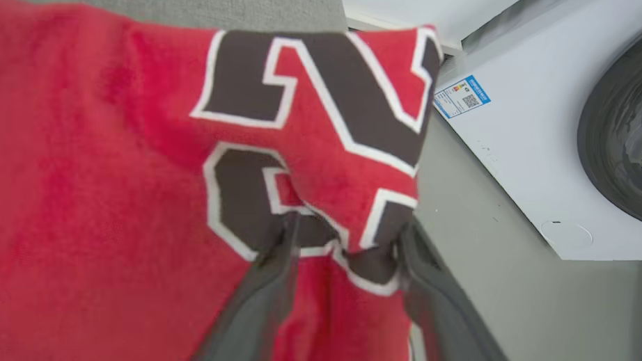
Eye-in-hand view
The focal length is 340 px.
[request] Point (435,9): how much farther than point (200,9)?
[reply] approximately 40.9 centimetres
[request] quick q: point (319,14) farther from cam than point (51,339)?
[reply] yes
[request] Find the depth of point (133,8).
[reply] approximately 16.1 centimetres
